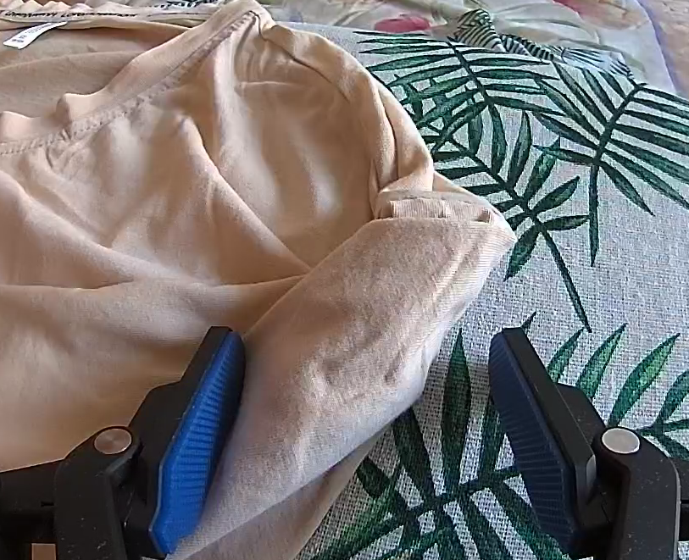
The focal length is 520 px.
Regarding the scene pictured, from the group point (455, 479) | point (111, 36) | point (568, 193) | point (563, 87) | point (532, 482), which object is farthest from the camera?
point (111, 36)

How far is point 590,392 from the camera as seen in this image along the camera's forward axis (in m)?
0.115

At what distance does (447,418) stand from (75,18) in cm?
23.8

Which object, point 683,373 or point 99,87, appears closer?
point 683,373

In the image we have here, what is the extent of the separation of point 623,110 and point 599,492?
0.148 m

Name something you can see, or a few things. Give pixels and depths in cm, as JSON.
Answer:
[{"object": "palm-leaf printed cover", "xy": [624, 274], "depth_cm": 13.1}, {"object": "beige cotton-knit T-shirt", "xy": [98, 208], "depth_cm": 14.9}]

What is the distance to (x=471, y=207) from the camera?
4.68 inches

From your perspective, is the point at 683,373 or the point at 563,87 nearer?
the point at 683,373

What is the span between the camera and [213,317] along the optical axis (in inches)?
4.88

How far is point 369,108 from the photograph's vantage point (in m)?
0.147

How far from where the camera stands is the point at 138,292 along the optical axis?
13.1 centimetres

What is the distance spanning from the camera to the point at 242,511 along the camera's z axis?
95 mm

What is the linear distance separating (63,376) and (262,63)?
121mm

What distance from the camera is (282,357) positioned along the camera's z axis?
0.108 m

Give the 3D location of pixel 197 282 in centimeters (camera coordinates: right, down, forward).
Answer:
(-3.7, 0.1, 13.0)

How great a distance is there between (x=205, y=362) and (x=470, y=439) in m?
0.061

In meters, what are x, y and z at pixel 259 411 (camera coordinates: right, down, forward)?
(-0.017, 0.027, 0.103)

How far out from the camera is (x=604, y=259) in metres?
0.134
